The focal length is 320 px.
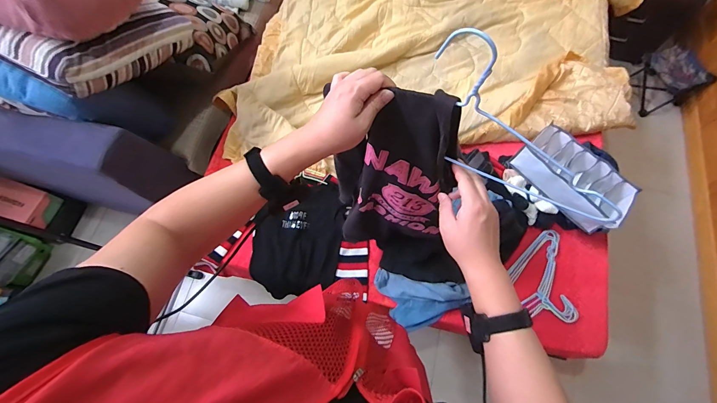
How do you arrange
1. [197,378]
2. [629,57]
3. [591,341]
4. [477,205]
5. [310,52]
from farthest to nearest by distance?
[629,57]
[310,52]
[591,341]
[477,205]
[197,378]

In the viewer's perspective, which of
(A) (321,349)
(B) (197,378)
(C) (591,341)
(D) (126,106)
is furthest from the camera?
(D) (126,106)

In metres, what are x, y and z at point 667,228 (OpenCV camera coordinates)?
(1.599, 0.138, 1.660)

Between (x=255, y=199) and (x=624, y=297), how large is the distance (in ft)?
6.989

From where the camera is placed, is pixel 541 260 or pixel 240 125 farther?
pixel 240 125

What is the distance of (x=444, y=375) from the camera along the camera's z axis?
56.34 inches

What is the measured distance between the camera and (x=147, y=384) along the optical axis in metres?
0.225

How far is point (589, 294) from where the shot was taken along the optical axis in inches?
43.22

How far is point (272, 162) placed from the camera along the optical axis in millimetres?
422

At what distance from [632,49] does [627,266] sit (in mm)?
1309

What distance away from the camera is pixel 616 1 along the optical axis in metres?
1.663

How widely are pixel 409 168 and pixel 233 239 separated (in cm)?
85.1

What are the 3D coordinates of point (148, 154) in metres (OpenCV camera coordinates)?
(-0.905, -0.201, 1.382)

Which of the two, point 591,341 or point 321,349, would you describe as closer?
point 321,349

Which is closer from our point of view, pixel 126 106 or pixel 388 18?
pixel 126 106

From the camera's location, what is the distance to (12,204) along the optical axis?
1457mm

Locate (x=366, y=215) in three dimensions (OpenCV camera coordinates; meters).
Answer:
(0.024, 0.042, 0.967)

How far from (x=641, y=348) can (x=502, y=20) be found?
1.771m

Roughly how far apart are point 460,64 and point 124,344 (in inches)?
60.49

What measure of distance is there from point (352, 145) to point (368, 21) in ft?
4.370

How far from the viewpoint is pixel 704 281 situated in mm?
1585

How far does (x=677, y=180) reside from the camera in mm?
1733

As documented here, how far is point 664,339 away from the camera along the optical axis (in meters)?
1.567
